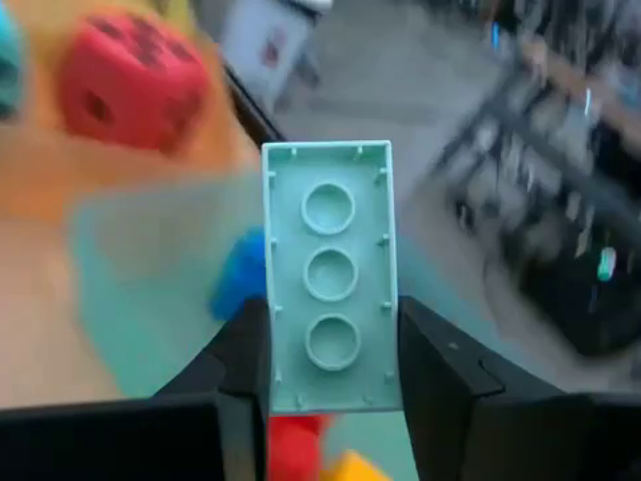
Q1. Depth of the pale teal brick seen at <329, 277> from the viewer? A rough figure will do.
A1. approximately 11 cm

Q2. From the camera, how far is pixel <432, 206>? A rough figure will do.
A2. approximately 239 cm

Q3. State how much farther from the camera pixel <473, 319> is than pixel <119, 310>. A rough figure will do.
A3. approximately 9 cm

